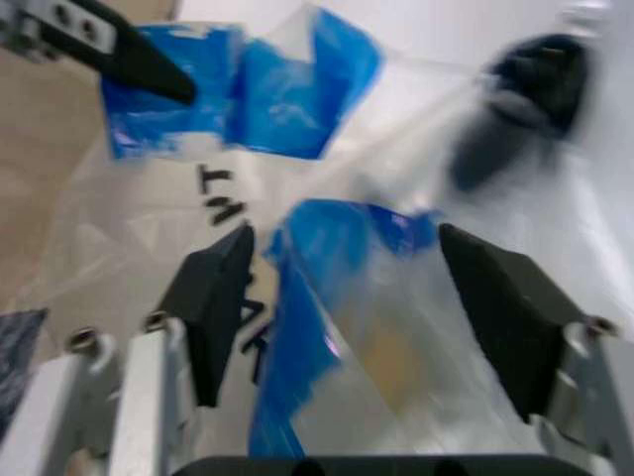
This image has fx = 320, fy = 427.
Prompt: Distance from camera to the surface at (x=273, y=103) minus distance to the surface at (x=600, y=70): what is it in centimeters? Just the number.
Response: -3.3

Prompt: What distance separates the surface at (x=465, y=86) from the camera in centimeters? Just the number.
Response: 25.1

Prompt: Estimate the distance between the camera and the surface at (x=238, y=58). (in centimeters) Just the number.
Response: 15.8

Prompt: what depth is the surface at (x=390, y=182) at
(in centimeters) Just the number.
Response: 25.1

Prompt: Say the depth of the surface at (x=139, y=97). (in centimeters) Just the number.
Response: 15.5

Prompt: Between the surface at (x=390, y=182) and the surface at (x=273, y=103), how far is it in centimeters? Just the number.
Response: 12.1

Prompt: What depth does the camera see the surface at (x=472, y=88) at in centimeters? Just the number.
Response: 24.7

